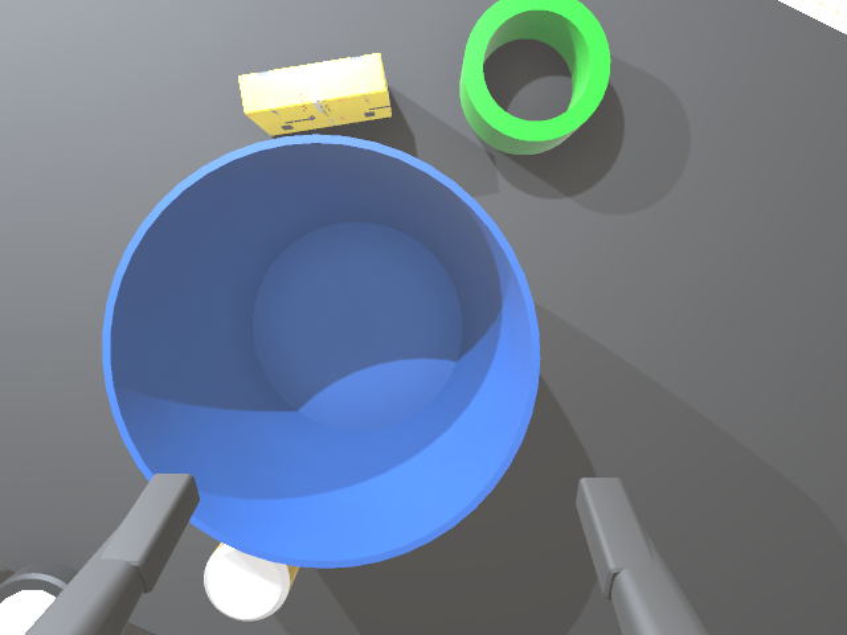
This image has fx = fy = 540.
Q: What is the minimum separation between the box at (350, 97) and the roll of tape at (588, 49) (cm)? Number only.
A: 5.6
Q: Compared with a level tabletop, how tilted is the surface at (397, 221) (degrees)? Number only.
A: 71
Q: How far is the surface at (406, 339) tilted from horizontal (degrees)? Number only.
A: 0
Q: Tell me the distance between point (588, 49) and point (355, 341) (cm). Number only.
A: 27.8
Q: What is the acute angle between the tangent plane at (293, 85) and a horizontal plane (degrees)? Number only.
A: 0
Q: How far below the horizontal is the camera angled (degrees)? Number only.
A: 85
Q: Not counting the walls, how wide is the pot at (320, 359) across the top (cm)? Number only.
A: 22.8
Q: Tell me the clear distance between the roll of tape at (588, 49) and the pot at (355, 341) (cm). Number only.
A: 7.5
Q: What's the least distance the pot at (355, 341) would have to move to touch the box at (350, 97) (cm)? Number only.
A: 5.4
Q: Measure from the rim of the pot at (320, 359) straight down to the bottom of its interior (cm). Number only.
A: 15.1
